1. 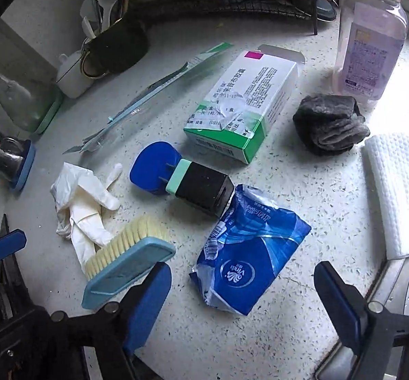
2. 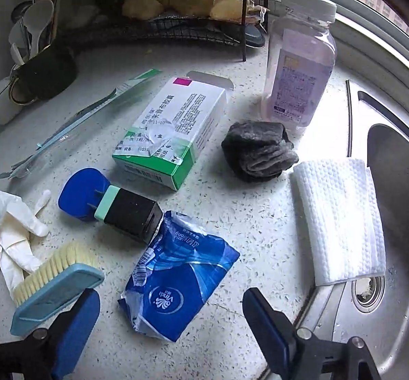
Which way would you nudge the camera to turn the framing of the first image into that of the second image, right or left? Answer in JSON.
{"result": "right"}
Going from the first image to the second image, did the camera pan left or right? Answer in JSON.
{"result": "right"}
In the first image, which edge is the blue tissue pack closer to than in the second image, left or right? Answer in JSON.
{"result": "right"}
